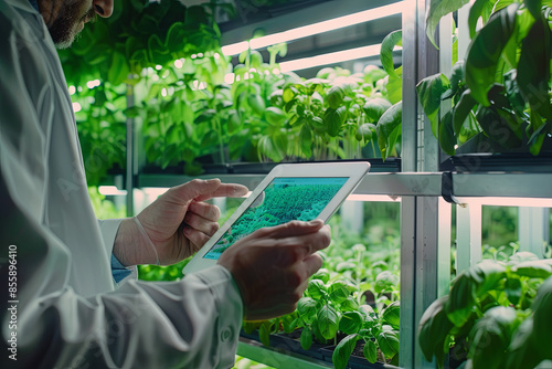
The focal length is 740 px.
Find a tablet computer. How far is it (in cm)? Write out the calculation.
Location: (284, 203)
Edge pixels: (182, 270), (363, 161)
Span in pixels = √((363 - 182)² + (270 - 161)²) = 211 px
Actual span ≈ 24.0 cm
Depth = focal length × actual span / span in pixels = 740 × 24.0 / 211 = 84.2 cm
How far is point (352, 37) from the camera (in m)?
1.05
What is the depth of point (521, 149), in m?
0.78
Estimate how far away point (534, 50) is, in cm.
68.9
